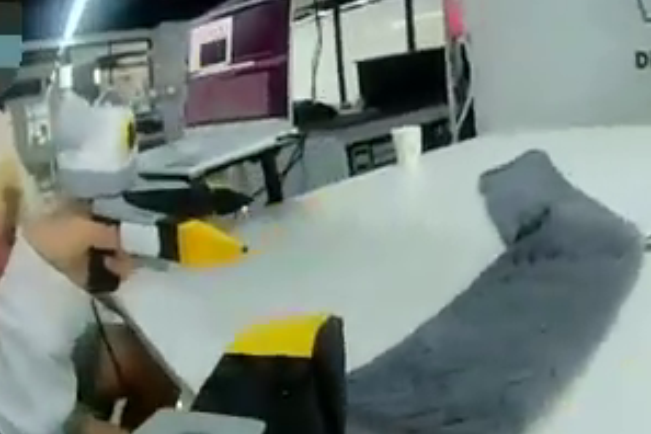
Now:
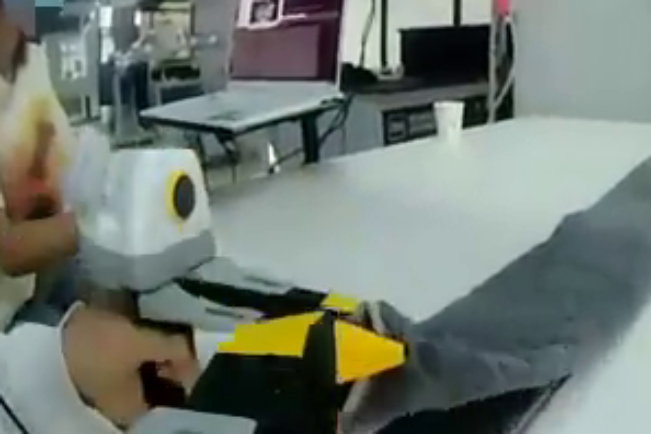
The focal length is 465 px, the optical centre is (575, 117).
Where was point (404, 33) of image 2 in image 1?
[360, 65]
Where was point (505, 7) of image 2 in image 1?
[458, 28]
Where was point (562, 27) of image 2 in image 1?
[516, 41]
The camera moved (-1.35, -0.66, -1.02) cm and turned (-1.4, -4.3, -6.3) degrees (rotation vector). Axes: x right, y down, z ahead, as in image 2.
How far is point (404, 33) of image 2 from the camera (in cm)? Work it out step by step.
In image 1: (360, 65)
Lens distortion: too large to triangulate
Depth ≈ 407.3 cm
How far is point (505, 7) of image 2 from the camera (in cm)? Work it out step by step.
In image 1: (458, 28)
Lens distortion: small
Without the rotation = (458, 28) rotated by (1.4, 4.3, 6.3) degrees = (505, 7)
Parallax in x = 505 − 505 = 0 px, too small to triangulate
Depth ≈ 300.4 cm
